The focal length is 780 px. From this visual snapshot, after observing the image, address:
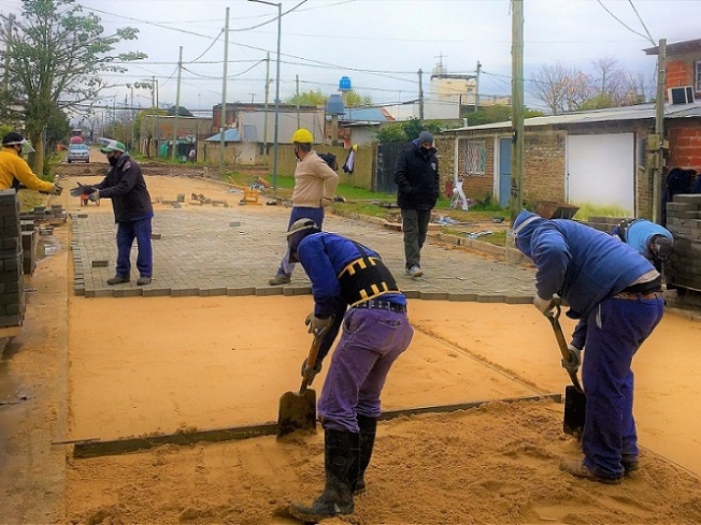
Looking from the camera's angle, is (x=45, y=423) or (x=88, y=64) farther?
(x=88, y=64)

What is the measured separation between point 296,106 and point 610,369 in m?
55.1

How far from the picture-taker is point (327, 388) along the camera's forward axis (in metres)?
3.81

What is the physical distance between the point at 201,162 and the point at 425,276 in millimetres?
49160

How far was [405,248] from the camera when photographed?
10261 millimetres

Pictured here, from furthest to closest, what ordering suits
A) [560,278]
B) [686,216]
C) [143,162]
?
1. [143,162]
2. [686,216]
3. [560,278]

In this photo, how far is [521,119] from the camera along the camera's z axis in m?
12.7

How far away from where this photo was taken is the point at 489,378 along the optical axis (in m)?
6.18

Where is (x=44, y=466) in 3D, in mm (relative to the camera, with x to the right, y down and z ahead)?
(-1660, 1109, 4226)

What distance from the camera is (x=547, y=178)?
20.7 meters

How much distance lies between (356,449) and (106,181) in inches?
258

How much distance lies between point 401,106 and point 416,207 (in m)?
48.4

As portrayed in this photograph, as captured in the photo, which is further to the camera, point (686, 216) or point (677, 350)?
point (686, 216)

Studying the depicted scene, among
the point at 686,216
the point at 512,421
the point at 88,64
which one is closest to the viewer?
the point at 512,421

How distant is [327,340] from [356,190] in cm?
2787

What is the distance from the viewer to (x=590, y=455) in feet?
14.0

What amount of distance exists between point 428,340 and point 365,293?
3.62m

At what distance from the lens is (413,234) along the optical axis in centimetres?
1009

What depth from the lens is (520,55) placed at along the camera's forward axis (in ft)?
40.5

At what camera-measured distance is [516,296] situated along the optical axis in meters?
9.29

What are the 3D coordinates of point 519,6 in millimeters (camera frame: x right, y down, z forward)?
(2662, -4022, 12185)

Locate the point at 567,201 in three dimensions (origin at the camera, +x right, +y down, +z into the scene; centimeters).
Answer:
(554, -157, 1982)
